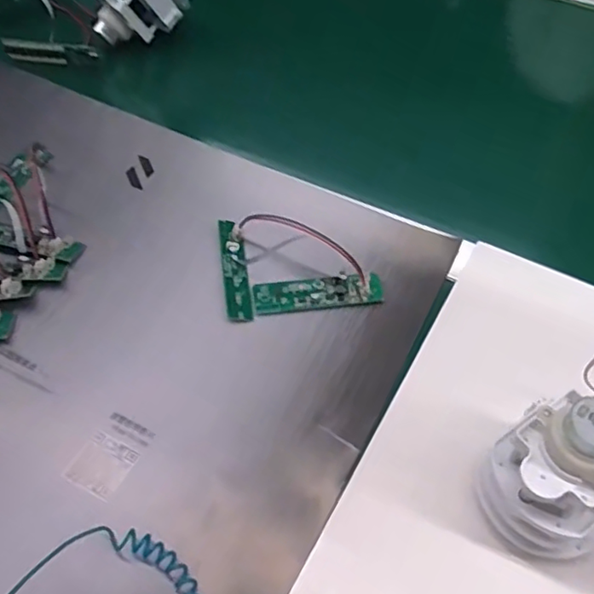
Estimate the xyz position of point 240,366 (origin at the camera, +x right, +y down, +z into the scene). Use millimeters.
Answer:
(-33, 41, 354)

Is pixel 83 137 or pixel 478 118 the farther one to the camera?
pixel 478 118

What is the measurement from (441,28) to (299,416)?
4.020ft

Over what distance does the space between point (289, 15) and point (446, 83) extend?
39.3cm

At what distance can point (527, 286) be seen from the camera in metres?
0.399

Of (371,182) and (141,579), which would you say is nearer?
(141,579)

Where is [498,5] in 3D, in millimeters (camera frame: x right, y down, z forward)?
(429, -621, 1287)

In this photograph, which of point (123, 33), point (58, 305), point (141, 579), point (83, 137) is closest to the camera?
point (141, 579)

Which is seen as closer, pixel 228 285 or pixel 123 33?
pixel 228 285

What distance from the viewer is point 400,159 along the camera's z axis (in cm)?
148.0

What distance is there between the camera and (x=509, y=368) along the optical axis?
36.1 centimetres

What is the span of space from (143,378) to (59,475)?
67 millimetres

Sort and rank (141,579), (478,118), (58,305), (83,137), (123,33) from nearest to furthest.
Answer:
1. (141,579)
2. (58,305)
3. (83,137)
4. (123,33)
5. (478,118)

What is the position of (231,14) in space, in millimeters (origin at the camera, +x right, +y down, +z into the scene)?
(-128, -555, 1205)

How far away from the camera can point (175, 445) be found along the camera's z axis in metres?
0.322

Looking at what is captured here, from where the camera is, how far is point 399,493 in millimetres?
312

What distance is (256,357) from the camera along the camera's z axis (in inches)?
14.14

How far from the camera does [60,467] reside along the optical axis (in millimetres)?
316

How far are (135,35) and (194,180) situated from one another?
20.1 centimetres

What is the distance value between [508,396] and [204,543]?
0.625ft

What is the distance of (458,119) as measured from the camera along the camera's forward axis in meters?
1.436

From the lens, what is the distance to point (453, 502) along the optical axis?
310mm

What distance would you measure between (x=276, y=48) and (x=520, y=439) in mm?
1192
